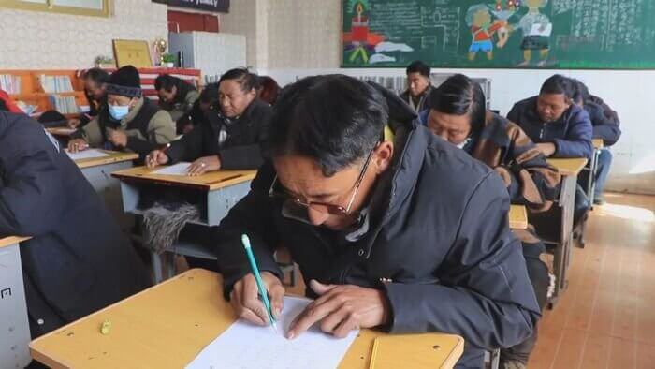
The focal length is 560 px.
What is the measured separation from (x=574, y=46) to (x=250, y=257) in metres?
5.55

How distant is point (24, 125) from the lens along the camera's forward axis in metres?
1.67

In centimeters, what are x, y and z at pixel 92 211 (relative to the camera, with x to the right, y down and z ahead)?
(-76, 9, 180)

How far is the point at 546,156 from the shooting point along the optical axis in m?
3.16

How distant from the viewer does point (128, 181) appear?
8.91 ft

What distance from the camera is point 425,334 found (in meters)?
0.97

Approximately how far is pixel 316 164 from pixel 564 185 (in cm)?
224

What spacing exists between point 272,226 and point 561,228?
79.7 inches

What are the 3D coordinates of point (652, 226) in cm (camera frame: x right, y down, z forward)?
(259, 33, 444)

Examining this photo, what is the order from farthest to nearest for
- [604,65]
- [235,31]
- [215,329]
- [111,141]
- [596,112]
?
[235,31]
[604,65]
[596,112]
[111,141]
[215,329]

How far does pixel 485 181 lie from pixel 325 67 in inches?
247

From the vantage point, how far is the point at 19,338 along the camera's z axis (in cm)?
177

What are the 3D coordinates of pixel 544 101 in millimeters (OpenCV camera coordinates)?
(1320, -505, 3400)

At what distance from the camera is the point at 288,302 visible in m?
1.11

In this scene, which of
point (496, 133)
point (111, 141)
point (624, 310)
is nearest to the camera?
point (496, 133)

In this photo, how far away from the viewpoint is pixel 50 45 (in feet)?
18.1

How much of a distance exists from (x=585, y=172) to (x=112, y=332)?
3.67 metres

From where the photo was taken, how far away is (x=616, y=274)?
11.0 feet

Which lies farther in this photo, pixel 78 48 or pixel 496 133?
pixel 78 48

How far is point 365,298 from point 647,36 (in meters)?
5.60

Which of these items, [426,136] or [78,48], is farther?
[78,48]

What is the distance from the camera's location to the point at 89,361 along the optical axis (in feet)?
3.05
